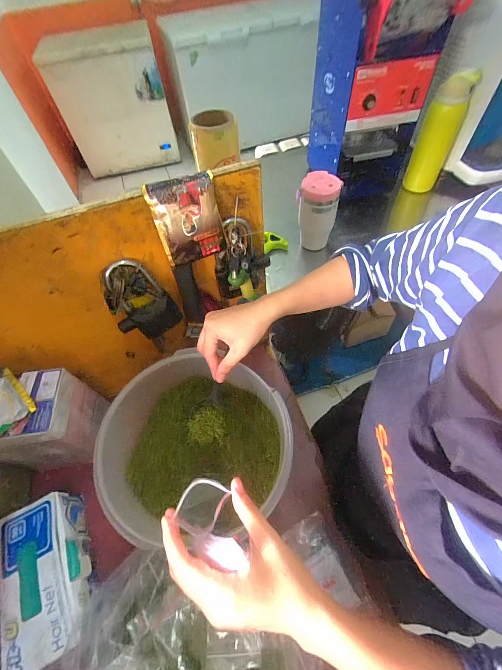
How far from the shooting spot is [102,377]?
62.0 cm

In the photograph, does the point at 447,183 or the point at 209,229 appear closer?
the point at 209,229

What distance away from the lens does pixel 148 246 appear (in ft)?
1.388

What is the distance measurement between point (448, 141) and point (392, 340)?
781 millimetres

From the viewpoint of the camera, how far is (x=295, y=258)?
0.812m

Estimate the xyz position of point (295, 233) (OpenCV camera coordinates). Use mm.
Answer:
(177, -398, 1196)

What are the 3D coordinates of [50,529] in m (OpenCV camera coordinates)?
(-0.315, 0.306, 0.477)

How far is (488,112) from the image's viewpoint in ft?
2.479

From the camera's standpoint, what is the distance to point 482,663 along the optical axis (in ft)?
0.829

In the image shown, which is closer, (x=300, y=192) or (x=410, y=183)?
(x=300, y=192)

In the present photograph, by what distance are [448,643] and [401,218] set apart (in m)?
1.020

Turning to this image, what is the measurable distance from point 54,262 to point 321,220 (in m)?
0.569

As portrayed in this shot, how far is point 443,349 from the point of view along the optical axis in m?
0.256

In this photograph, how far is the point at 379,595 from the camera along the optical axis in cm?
45.9

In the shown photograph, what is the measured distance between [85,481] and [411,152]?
1144mm

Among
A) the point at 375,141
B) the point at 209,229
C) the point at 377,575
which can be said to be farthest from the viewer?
the point at 375,141

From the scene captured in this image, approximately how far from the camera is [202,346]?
0.400 meters

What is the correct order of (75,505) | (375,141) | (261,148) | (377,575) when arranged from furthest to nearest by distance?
(261,148) > (375,141) > (75,505) > (377,575)

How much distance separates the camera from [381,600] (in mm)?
455

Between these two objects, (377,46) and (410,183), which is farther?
(410,183)

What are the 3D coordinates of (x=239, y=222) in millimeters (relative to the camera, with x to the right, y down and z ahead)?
(-16, -160, 433)

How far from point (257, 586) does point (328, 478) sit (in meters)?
0.391

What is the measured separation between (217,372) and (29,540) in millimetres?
406
